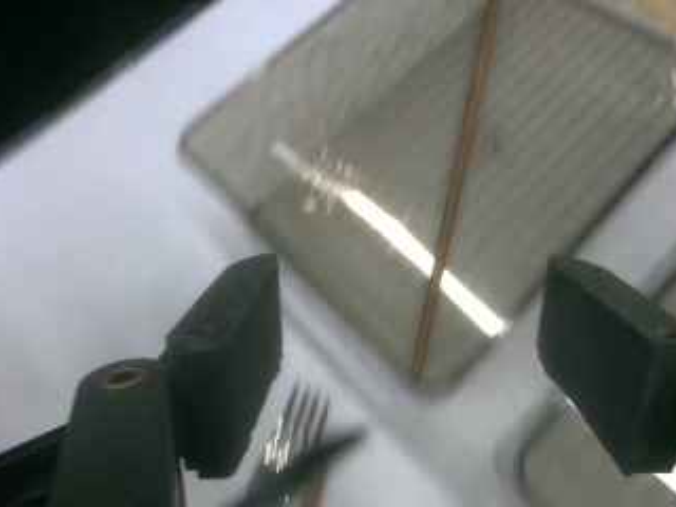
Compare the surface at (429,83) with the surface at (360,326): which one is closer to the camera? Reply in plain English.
Comparing how far the surface at (429,83) and the surface at (360,326) are from the camera, the nearer is the surface at (360,326).
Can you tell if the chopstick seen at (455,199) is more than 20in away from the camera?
no
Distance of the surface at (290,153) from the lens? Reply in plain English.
The surface at (290,153) lies at roughly 10.3in from the camera.
